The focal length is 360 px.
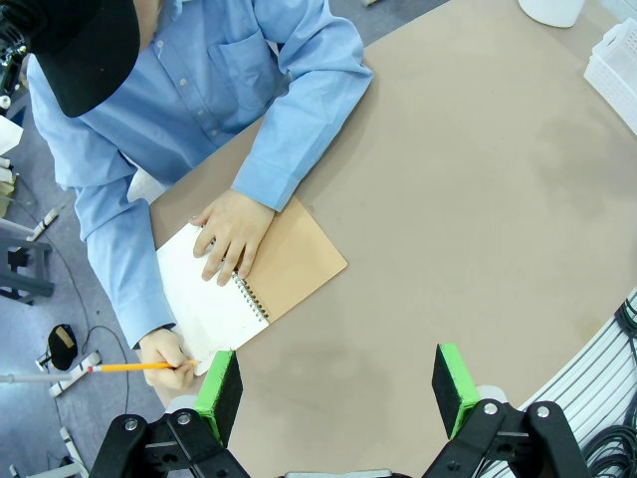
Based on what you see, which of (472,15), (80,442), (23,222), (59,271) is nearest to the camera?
(472,15)

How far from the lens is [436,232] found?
1.577 ft

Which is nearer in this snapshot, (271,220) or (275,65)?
(271,220)

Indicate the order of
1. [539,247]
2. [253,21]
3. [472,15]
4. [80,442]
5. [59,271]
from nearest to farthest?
[539,247] → [253,21] → [472,15] → [80,442] → [59,271]

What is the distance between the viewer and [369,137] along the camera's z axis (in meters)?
0.529

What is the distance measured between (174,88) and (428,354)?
21.27 inches

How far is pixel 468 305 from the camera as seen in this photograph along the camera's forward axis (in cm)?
45.2

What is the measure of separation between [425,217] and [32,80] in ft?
1.977

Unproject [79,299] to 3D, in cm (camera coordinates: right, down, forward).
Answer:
(-128.6, 29.6, 163.0)

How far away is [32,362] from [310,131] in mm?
2283

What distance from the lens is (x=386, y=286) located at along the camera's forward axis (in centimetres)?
48.1

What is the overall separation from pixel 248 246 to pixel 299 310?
0.115 m

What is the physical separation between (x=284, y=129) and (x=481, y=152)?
0.293m

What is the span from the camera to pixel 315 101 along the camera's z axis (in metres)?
0.487

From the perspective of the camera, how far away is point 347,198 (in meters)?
0.516

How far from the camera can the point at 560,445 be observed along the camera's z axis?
69 millimetres

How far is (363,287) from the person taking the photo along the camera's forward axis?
1.595 ft

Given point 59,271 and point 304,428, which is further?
point 59,271

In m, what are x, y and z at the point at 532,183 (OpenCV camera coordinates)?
(0.319, -0.090, 0.464)

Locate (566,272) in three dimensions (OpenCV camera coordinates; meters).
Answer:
(0.356, 0.040, 0.429)

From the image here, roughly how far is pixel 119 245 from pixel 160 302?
11.3 centimetres

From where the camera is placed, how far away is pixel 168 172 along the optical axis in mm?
624
